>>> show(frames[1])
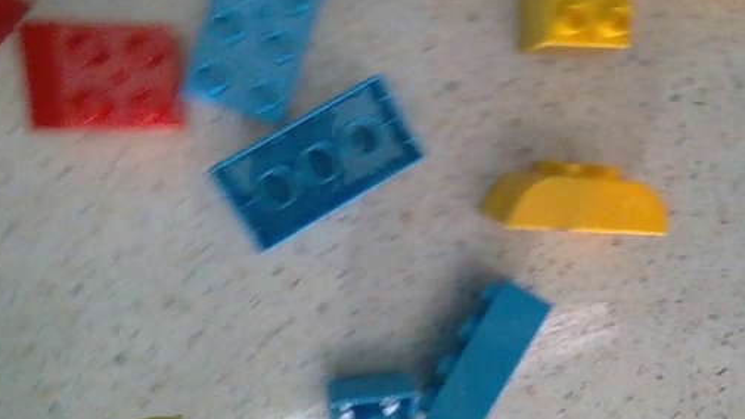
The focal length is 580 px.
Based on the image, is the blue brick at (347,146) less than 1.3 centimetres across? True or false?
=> false
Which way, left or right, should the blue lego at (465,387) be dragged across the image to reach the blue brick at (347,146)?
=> left
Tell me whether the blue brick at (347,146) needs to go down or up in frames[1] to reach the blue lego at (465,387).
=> down
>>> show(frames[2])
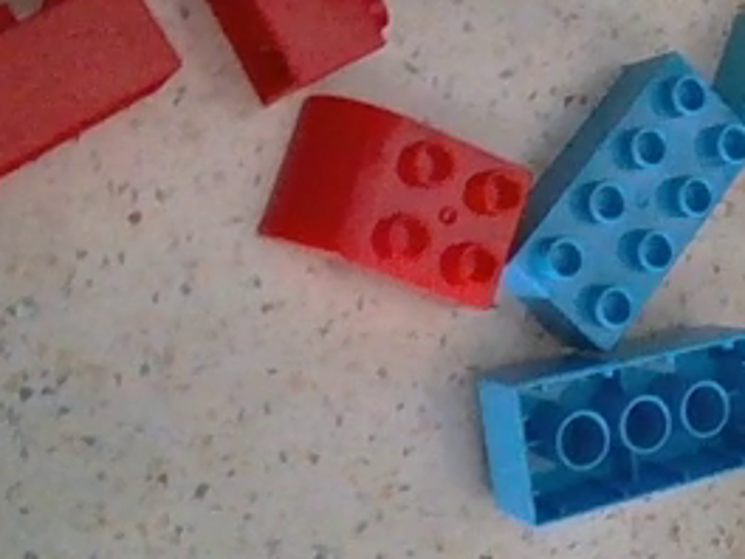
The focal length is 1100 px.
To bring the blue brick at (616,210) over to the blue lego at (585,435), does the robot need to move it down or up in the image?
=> down
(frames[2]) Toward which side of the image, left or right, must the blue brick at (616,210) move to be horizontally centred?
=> left
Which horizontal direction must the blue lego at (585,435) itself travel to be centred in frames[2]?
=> left
